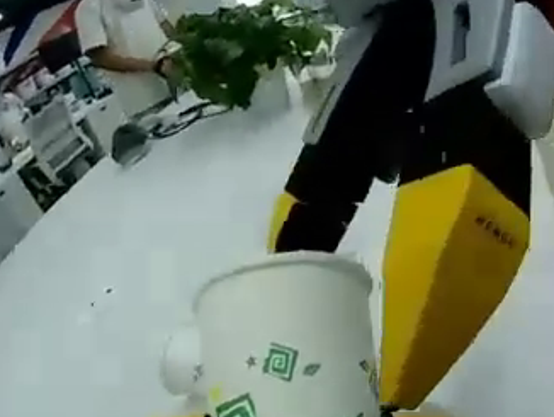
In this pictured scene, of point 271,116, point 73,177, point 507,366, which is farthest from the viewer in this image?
point 73,177

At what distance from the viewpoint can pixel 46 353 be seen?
0.425 metres

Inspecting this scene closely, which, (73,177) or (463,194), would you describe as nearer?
(463,194)

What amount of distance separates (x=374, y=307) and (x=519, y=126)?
293 millimetres

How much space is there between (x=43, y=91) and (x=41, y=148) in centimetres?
276.9

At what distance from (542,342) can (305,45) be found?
2.340 feet

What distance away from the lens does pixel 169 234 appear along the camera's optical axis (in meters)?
0.560

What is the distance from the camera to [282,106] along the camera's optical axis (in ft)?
2.776

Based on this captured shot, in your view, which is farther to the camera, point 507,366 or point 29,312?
point 29,312

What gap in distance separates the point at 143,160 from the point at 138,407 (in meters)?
0.717

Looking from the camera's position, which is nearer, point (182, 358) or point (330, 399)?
point (330, 399)

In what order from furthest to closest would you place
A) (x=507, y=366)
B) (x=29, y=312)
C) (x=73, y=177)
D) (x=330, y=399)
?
(x=73, y=177) > (x=29, y=312) > (x=507, y=366) > (x=330, y=399)

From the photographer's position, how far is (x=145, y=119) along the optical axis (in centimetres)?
109.0

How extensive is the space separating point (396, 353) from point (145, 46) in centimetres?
177.2

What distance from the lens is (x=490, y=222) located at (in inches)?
2.37

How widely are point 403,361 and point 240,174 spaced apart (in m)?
0.590

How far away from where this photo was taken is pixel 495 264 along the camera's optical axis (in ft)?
0.199

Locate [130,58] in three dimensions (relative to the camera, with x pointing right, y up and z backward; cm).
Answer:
(-63.8, 66.3, -138.0)

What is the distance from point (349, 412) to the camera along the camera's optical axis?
8.6cm

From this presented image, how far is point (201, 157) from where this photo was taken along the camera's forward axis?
0.772m

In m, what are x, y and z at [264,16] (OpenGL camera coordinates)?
(-0.031, 0.414, -0.693)

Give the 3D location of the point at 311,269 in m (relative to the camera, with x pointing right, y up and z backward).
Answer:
(0.010, -0.018, -0.104)

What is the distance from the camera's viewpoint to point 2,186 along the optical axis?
2.037 meters
